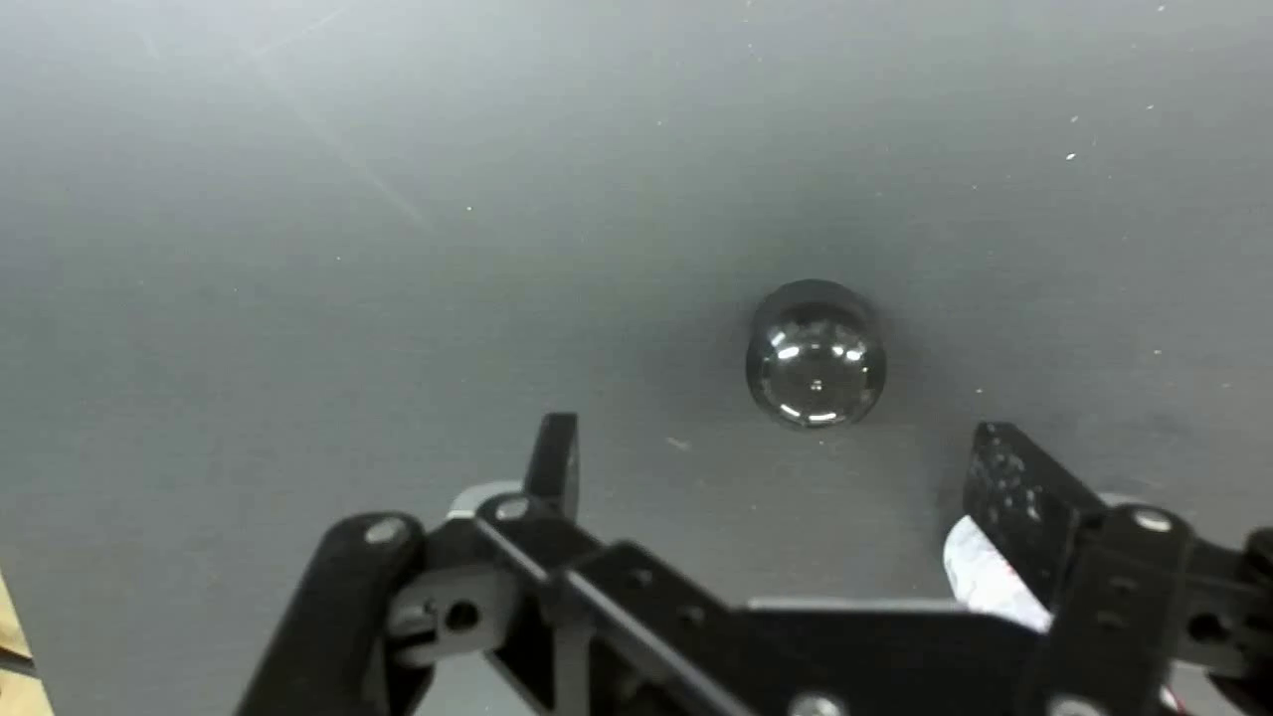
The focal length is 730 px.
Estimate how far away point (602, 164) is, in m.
0.303
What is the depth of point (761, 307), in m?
0.308
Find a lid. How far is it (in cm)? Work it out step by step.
Pixel: (816, 369)
Endpoints: (746, 354), (885, 354)
Apparent size = 885 - 746 = 139 px
Actual size: about 5.1 cm
Depth = focal length * actual size / apparent size = 730 * 5.1 / 139 = 26.8 cm
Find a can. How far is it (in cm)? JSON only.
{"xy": [985, 577], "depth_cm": 29.1}
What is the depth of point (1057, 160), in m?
0.271
